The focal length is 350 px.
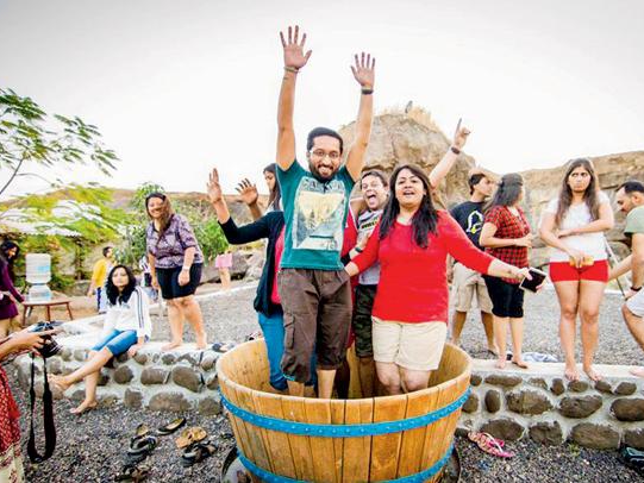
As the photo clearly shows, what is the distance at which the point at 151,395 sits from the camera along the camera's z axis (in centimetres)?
361

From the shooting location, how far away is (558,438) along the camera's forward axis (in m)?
2.62

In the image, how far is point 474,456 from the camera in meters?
2.53

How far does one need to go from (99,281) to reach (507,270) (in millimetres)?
8773

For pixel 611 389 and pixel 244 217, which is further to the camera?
pixel 244 217

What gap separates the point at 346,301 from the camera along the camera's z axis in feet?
6.73

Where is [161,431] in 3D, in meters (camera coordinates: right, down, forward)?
(-1.38, 1.65, 3.13)

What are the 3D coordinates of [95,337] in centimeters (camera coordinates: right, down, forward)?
(-260, 111, 426)

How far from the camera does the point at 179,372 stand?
11.6 ft

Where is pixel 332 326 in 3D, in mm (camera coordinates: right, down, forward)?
(71, 499, 2035)

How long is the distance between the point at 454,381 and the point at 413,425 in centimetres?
32

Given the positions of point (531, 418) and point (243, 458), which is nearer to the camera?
point (243, 458)

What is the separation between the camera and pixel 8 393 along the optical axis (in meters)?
1.88

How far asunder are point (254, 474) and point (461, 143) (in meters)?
2.70

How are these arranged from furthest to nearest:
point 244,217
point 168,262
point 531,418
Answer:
point 244,217, point 168,262, point 531,418

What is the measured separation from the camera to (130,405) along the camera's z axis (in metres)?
3.66

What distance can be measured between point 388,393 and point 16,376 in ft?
15.8

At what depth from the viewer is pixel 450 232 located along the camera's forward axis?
2.16 m

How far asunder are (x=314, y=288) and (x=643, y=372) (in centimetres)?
276

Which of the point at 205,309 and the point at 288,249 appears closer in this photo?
the point at 288,249

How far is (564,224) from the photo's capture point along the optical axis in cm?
272

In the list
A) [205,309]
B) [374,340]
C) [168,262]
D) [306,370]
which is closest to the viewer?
[306,370]

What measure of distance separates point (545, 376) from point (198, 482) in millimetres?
2732
